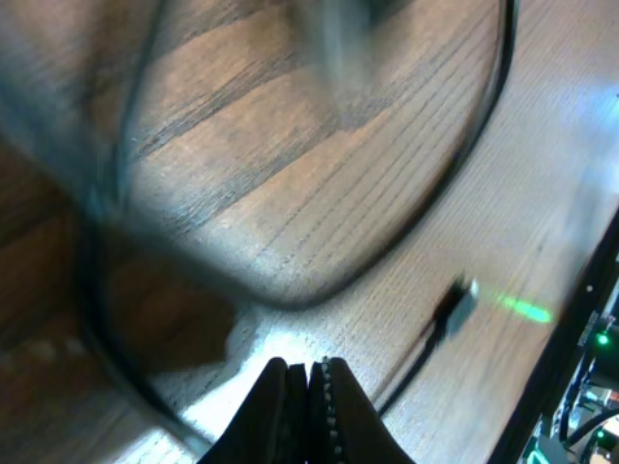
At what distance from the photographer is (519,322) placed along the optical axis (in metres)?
0.299

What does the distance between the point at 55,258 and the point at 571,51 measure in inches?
9.42

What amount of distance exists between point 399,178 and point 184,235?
0.071m

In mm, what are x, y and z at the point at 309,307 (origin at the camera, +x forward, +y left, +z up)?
(111, 0, -20)

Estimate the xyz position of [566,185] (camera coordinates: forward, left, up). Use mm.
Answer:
(278, -170, 31)

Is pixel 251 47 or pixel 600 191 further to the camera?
pixel 600 191

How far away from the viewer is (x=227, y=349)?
0.308 ft

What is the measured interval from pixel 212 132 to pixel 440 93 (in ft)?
0.268

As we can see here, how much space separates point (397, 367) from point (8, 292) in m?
0.138

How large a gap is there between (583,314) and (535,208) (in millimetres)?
279

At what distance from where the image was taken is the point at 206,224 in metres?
0.080

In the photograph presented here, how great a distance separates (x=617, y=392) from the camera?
41.6cm

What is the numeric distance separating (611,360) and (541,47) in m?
0.375

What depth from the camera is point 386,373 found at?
0.158m

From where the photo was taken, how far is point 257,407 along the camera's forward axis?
69 mm

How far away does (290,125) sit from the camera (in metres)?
0.088

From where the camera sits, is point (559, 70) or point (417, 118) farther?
point (559, 70)

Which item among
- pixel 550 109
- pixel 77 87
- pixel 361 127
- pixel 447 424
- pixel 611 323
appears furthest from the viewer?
pixel 611 323

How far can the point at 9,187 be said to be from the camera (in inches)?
2.18

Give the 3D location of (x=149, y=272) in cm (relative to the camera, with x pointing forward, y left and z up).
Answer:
(7.4, 2.8, -0.7)

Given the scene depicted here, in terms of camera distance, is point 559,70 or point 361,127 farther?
point 559,70

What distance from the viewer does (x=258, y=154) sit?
3.32 inches

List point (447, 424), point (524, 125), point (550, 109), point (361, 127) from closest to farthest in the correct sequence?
point (361, 127) → point (524, 125) → point (550, 109) → point (447, 424)
